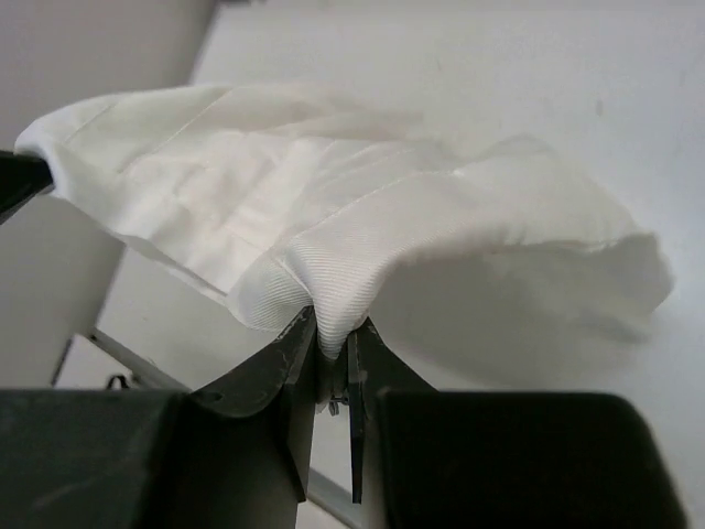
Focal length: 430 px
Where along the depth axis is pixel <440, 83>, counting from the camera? about 55.0cm
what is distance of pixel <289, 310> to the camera about 15.9cm
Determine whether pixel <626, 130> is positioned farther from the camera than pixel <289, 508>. yes
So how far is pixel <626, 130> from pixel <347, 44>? about 41.1cm
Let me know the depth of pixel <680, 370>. about 36.3cm
